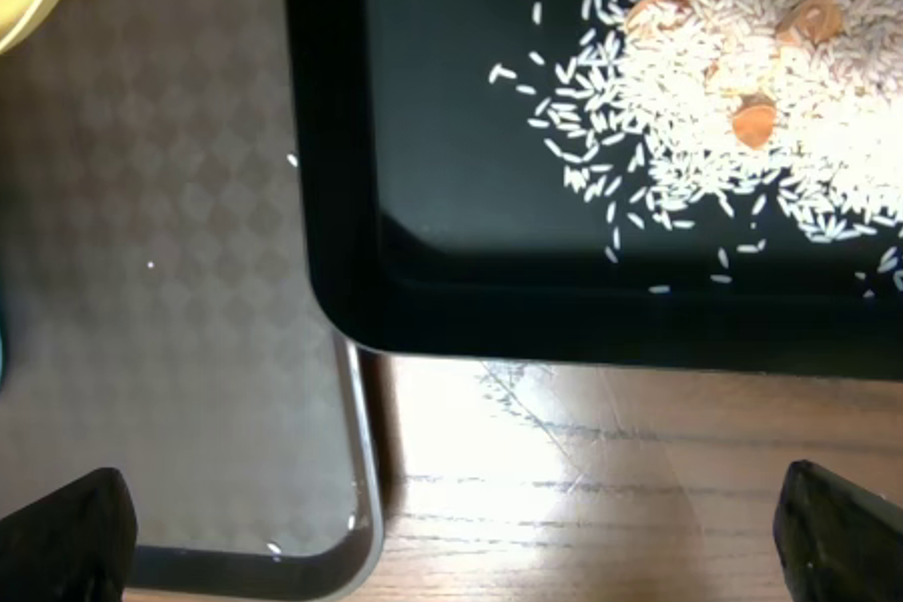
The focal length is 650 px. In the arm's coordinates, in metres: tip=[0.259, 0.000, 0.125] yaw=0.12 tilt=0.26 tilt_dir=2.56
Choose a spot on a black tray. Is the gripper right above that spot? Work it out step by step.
Black tray: pixel (458, 265)
Going straight down, the gripper lands at: (524, 286)
Offset right in the picture ~ -0.023 m
Offset up in the picture ~ 0.006 m
Picture right, in the arm's axes = (cos(yaw), sin(yaw)) = (cos(0.12), sin(0.12)) = (0.993, 0.120)
Picture up, in the arm's axes = (-sin(yaw), cos(yaw)) = (-0.120, 0.993)
Move = offset right * picture right + offset up * picture up = -0.023 * (0.993, 0.120) + 0.006 * (-0.120, 0.993) = (-0.024, 0.003) m
Target = tip + move = (0.259, 0.000) + (-0.024, 0.003) = (0.235, 0.003) m
Length of the move = sqrt((-0.024)**2 + 0.003**2) = 0.024 m
Lined up (within 0.02 m)? 0.024 >= 0.02, so no
